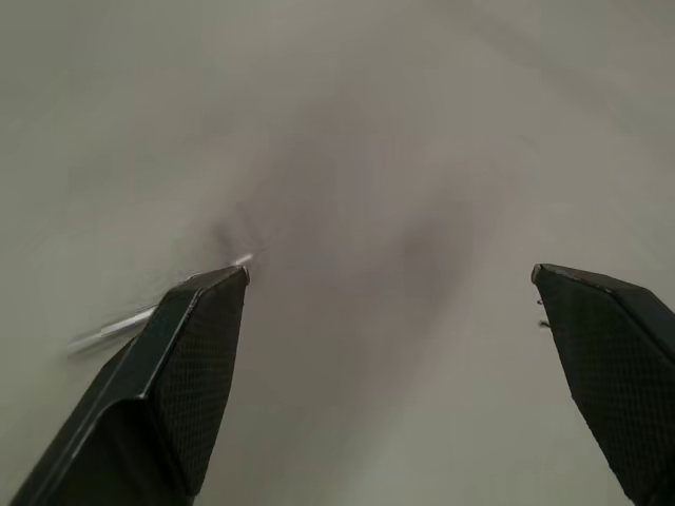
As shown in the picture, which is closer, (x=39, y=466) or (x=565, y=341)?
(x=39, y=466)

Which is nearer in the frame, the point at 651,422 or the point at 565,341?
the point at 651,422

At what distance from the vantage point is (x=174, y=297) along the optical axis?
0.239ft

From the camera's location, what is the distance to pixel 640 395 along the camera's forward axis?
6.5cm

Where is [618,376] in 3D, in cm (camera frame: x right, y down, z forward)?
(4.8, 2.1, 7.0)

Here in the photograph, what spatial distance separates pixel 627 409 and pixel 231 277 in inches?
2.98

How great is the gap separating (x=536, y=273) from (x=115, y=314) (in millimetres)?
128

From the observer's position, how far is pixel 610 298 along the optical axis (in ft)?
0.237

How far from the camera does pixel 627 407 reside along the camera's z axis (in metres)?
0.068

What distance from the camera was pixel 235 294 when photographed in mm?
91

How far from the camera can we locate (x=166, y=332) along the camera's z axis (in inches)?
2.56

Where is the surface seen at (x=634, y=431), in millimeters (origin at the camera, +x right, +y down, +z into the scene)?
(48, 29, 67)

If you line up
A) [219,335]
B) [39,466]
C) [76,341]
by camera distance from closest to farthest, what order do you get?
[39,466] < [219,335] < [76,341]

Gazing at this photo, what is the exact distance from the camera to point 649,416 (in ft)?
0.208

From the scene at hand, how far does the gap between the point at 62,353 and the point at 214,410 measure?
0.084 meters

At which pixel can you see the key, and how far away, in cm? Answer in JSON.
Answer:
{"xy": [126, 322], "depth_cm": 13.9}

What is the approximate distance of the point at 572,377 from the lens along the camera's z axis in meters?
0.085

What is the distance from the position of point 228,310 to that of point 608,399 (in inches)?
2.85
